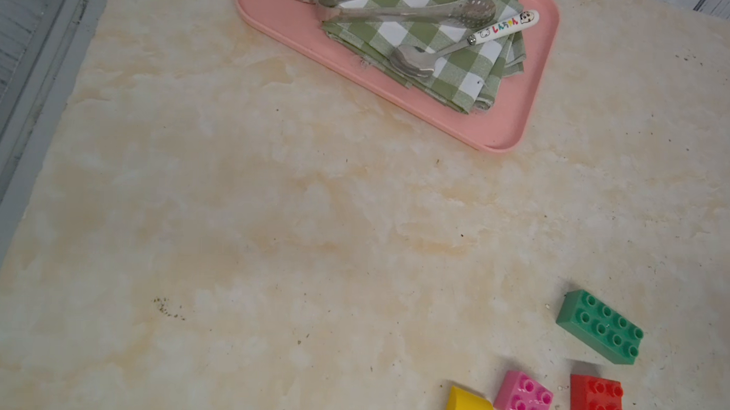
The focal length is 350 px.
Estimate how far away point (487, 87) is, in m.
0.341
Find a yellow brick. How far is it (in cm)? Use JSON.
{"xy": [466, 407], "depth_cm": 26.3}
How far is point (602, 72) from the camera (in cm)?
39.3
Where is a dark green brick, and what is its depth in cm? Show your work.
Location: (589, 319)
Edges: (588, 345), (613, 309)
Size in the image = √((613 − 588)² + (345 − 309)²) = 44 px
Physical size ≈ 3.5 cm
Depth = focal length × physical size / size in the image = 350 × 3.5 / 44 = 27.8 cm
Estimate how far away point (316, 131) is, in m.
0.314
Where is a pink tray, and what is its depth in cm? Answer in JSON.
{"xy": [284, 17], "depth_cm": 33.2}
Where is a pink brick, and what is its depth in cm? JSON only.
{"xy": [522, 398], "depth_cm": 27.0}
